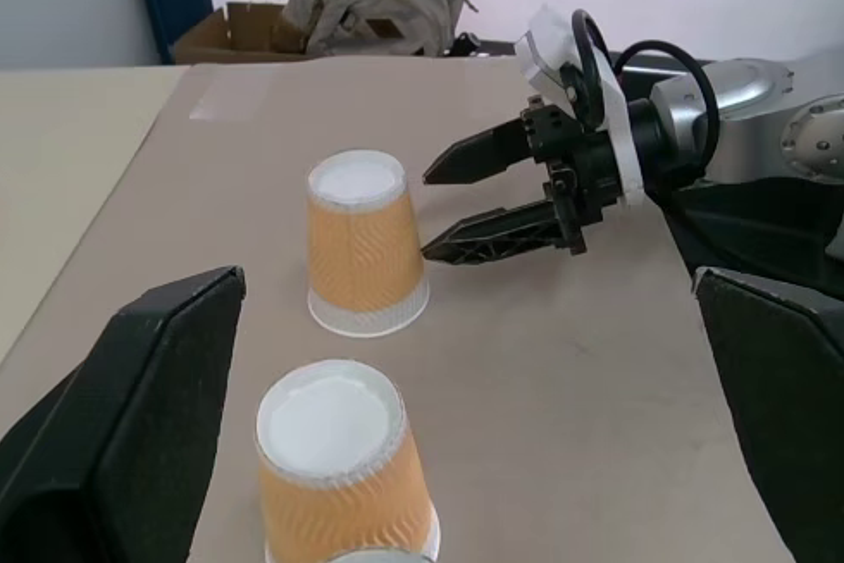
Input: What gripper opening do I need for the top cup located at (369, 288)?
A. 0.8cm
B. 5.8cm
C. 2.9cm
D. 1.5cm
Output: B.
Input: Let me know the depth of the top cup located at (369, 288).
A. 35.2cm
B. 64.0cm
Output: A.
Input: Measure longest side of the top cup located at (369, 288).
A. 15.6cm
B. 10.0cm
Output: B.
